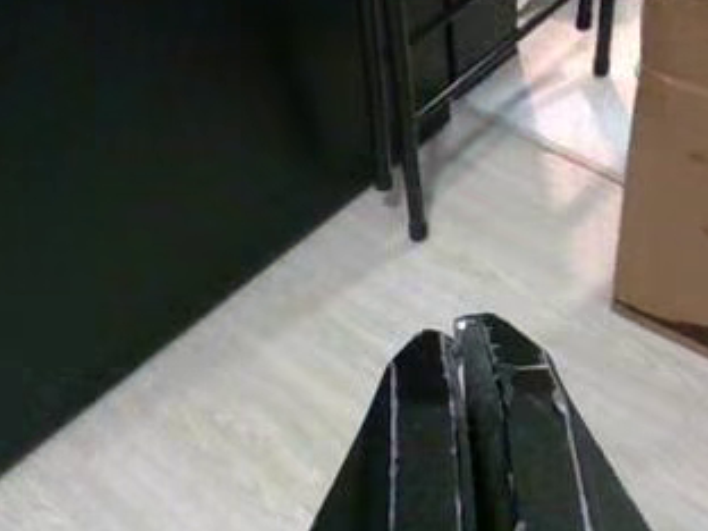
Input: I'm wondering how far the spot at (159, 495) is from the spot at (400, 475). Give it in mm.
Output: 950 millimeters
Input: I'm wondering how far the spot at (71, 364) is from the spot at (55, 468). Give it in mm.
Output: 129 millimeters
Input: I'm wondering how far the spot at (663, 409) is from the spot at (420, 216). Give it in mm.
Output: 353 millimeters
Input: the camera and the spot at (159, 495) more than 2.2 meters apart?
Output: No
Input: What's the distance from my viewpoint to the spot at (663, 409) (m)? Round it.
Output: 0.95 meters
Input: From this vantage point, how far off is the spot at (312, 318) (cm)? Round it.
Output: 109 centimeters
